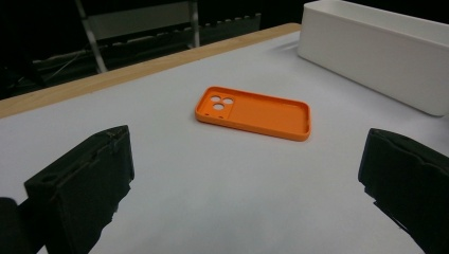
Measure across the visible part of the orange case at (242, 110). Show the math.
True span ≈ 15.6 cm
Opposite edges: (198, 102), (310, 123)
Span in the image = √((310 − 198)² + (123 − 102)²) = 114 px
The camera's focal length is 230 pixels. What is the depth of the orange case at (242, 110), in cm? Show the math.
Depth = focal length × true span ÷ span in the image = 230 × 15.6 ÷ 114 = 31.5 cm
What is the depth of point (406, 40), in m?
0.309
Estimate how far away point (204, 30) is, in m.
2.359
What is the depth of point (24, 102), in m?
0.369
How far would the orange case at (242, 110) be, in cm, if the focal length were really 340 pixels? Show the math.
Depth = focal length × true span ÷ span in the image = 340 × 15.6 ÷ 114 = 46.5 cm
